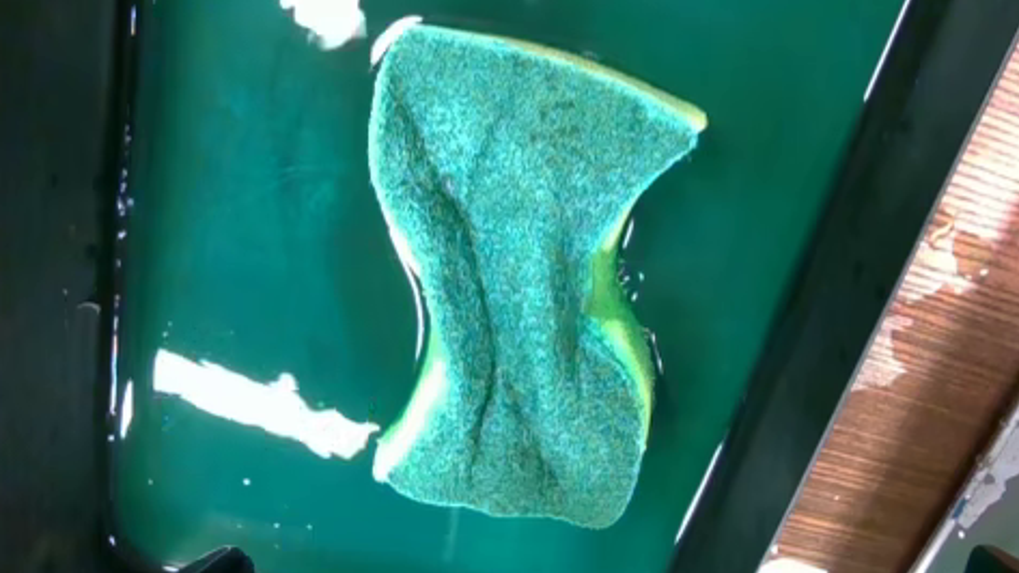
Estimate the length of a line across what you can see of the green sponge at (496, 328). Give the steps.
Actual span ≈ 11.0 cm
Opposite edges: (463, 506), (548, 49)
Apparent span = √((548 - 463)² + (506 - 49)²) = 465 px
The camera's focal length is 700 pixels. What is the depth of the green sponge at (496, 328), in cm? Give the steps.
Distance from the camera = focal length × actual span / apparent span = 700 × 11.0 / 465 = 16.6 cm
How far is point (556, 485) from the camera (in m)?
0.179
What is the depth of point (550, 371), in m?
0.166
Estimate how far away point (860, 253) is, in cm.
17.1
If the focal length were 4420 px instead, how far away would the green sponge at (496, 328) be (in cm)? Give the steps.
Distance from the camera = focal length × actual span / apparent span = 4420 × 11.0 / 465 = 104.6 cm
